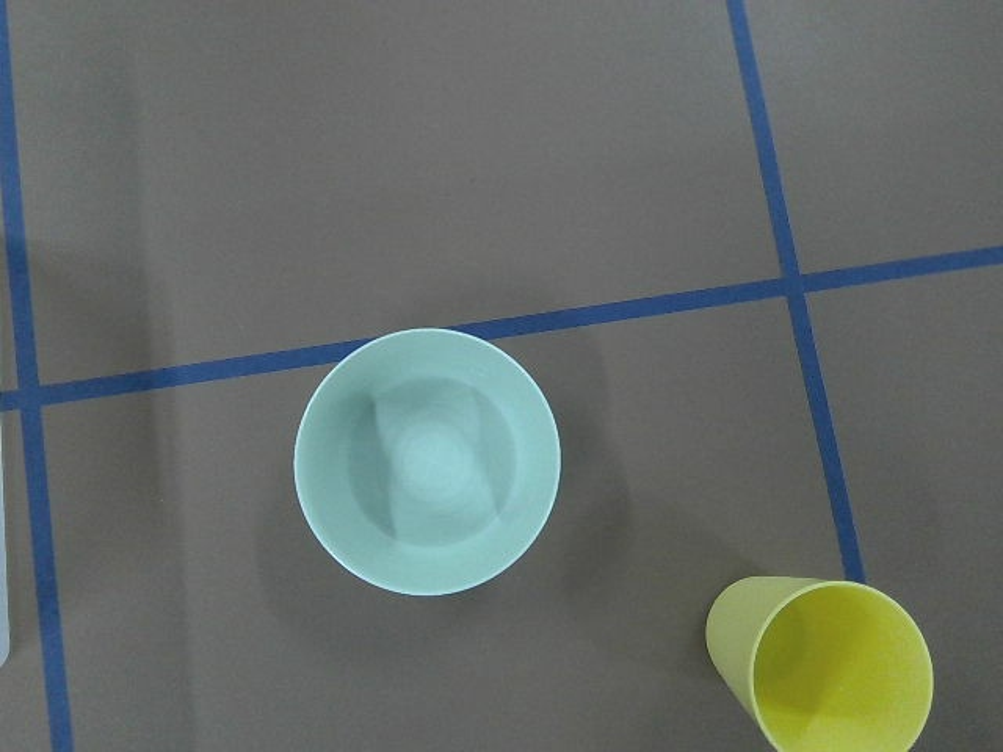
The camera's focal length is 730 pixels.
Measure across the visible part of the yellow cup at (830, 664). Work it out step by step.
Physical size ≈ 8.7 cm
Edges: (715, 664), (931, 664)
Size in pixels = 931 − 715 = 216 px
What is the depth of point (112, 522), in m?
0.354
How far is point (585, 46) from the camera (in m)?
0.397
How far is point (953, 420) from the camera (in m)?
0.385
